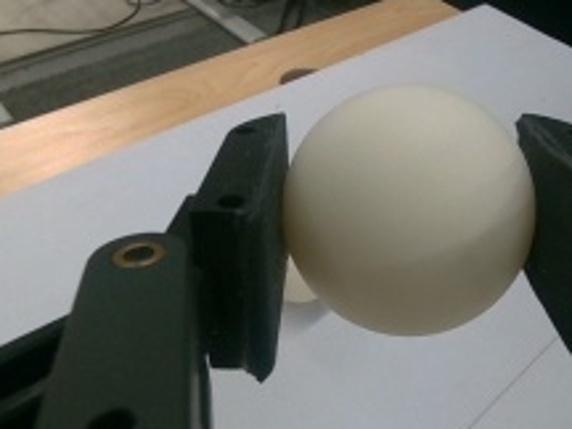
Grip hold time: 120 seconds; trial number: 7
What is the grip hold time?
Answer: 120 seconds
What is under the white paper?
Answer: A wooden table
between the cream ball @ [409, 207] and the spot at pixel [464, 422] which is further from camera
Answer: The spot at pixel [464, 422]
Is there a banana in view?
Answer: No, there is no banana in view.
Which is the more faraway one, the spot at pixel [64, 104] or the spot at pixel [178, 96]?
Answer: The spot at pixel [64, 104]
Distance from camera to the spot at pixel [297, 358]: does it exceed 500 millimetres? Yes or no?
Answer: No
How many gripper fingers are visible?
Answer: Two gripper fingers are visible.
